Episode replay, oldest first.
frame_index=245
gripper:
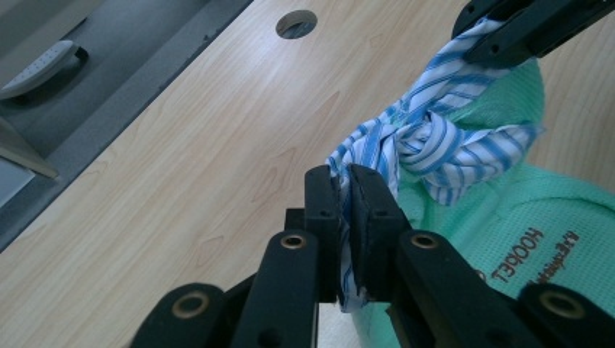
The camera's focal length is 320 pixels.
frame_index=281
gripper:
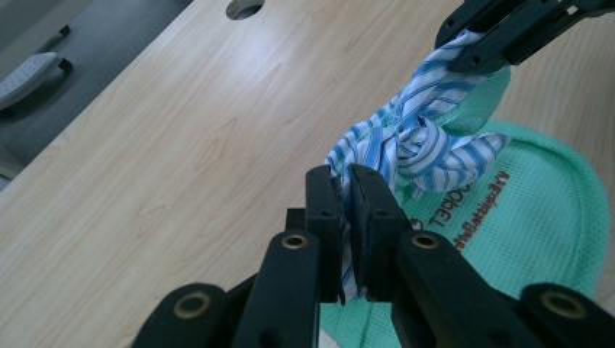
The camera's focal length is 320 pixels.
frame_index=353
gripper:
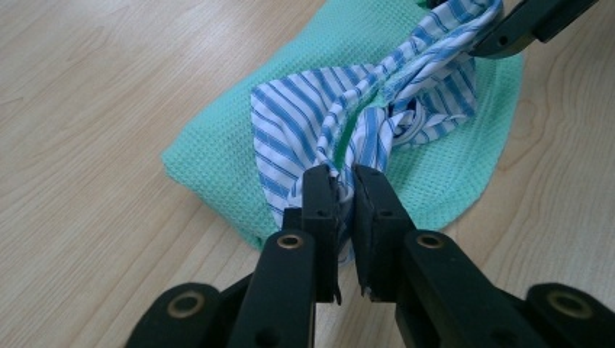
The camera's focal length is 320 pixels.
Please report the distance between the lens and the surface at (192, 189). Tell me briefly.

Somewhere near 135 mm.

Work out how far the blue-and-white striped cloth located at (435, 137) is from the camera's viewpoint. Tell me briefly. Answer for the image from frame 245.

Approximately 99 mm.

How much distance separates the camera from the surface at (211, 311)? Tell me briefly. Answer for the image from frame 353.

Around 54 mm.

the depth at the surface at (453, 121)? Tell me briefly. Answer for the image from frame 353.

It's about 150 mm away.

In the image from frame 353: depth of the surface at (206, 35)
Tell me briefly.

It's about 212 mm away.

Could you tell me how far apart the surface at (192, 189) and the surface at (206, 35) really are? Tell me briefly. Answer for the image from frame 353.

About 128 mm, straight-line.

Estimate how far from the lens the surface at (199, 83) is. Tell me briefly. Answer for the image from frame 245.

It's roughly 348 mm from the lens.

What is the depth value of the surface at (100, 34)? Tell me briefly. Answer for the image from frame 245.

It's about 1398 mm away.

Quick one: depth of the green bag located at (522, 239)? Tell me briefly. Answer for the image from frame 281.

About 181 mm from the camera.

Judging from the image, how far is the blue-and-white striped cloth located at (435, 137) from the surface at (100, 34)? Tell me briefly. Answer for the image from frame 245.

Roughly 1731 mm in a straight line.

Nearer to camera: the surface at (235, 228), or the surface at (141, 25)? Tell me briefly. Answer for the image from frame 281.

The closer one is the surface at (235, 228).

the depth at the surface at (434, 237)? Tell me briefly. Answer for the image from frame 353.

69 mm or so.

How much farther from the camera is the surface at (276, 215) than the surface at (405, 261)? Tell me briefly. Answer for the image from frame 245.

Something like 192 mm.

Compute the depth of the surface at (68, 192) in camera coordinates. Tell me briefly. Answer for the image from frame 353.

Roughly 170 mm from the viewpoint.

